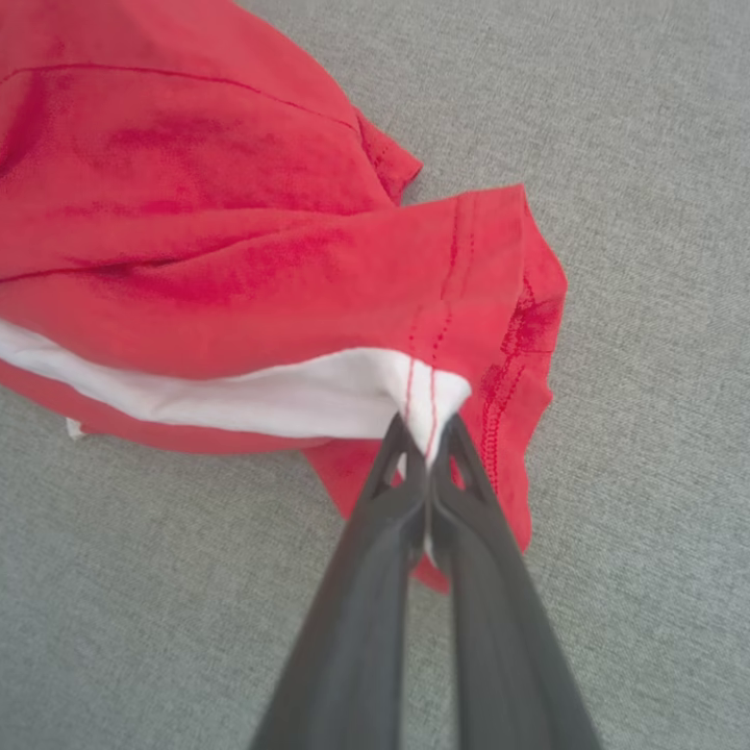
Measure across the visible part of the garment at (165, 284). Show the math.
Real size ≈ 14.5 cm
Opposite edges: (85, 429), (298, 49)
Size in pixels = √((298 - 85)² + (429 - 49)²) = 436 px
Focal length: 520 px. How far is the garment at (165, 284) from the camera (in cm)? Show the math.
Depth = focal length · real size / size in pixels = 520 · 14.5 / 436 = 17.3 cm
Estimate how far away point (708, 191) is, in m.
0.188
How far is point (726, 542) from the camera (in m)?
0.156
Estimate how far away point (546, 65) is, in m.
0.208
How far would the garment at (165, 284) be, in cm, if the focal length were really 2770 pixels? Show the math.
Depth = focal length · real size / size in pixels = 2770 · 14.5 / 436 = 92.1 cm
